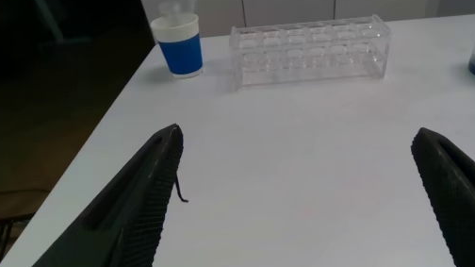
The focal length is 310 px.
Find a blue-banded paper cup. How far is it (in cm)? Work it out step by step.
Location: (174, 28)
Edge pixels: (173, 15), (182, 78)
Span in the image = sqrt((182 - 173)^2 + (78 - 15)^2) = 64 px
Real span ≈ 10.1 cm
Distance from the camera = focal length * real span / span in the image = 310 * 10.1 / 64 = 48.9 cm
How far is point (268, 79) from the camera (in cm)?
48.7
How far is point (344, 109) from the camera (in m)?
0.418
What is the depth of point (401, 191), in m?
0.304
